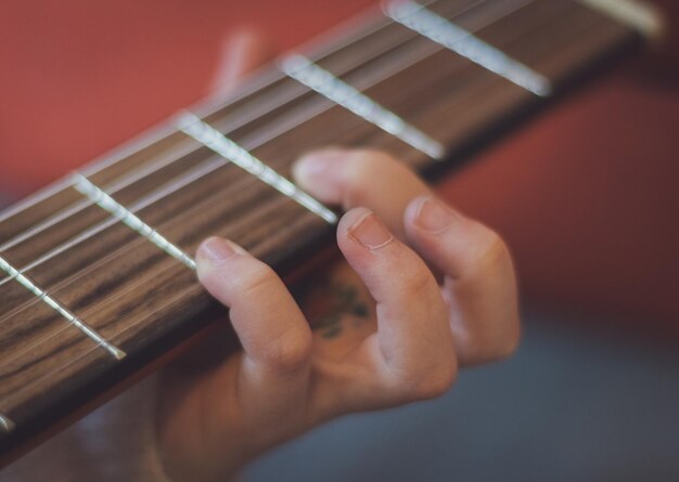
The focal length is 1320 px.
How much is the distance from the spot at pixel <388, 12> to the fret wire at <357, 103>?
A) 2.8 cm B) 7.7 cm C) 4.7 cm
C) 4.7 cm

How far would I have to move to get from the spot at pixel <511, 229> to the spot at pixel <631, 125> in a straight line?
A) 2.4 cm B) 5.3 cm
B) 5.3 cm

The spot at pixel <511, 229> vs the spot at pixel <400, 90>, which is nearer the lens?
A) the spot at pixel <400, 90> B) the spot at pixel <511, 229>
A) the spot at pixel <400, 90>

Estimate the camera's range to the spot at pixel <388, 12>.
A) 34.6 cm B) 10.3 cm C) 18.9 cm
A) 34.6 cm

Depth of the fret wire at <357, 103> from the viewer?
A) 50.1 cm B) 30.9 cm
B) 30.9 cm

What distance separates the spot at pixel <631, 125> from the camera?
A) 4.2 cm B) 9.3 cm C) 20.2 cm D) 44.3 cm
D) 44.3 cm

